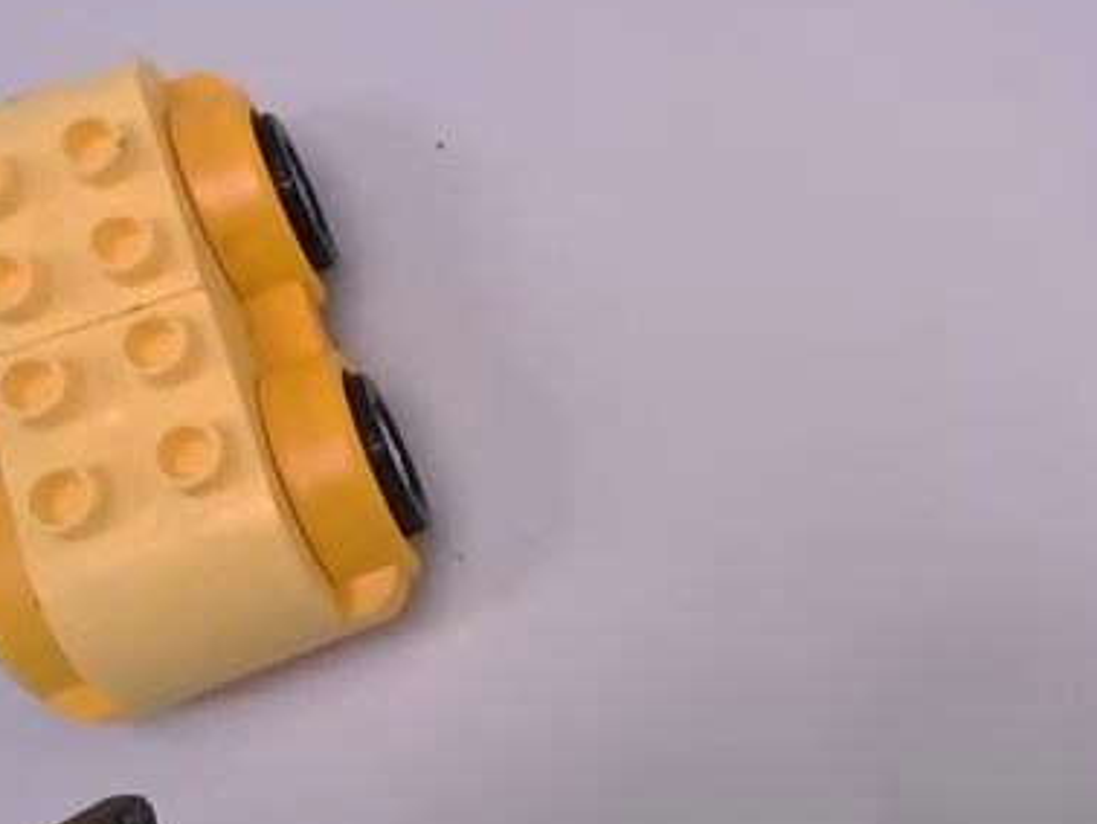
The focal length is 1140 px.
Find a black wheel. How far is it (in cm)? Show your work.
Pixel: (387, 456)
Endpoints: (351, 373), (420, 530)
Apparent size = sqrt((420 - 351)**2 + (530 - 373)**2) = 171 px
Physical size ~ 2.5 cm
Distance from the camera = focal length * physical size / apparent size = 1140 * 2.5 / 171 = 16.7 cm
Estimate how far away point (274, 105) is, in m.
0.203
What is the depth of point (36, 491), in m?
0.141
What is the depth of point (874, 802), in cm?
17.7
